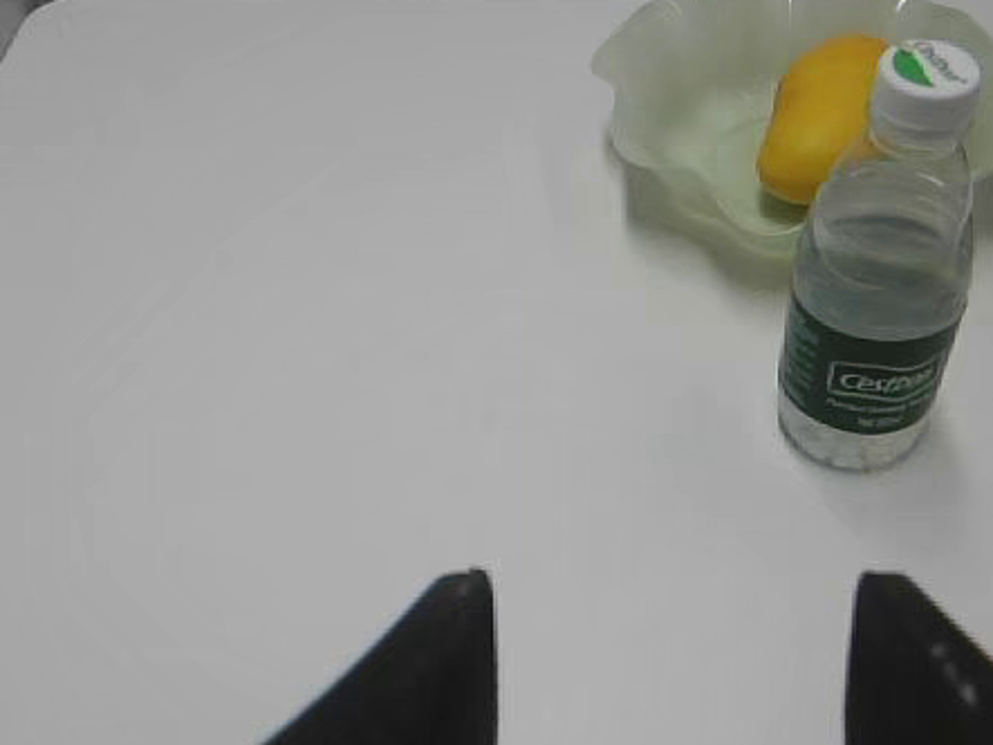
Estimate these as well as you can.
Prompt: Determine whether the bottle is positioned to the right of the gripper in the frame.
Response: yes

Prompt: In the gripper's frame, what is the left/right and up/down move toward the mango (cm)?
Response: right by 7.9 and up by 0.3

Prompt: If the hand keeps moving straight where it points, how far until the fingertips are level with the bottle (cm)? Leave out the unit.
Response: 25.0

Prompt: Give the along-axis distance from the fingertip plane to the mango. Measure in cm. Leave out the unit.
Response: 44.1

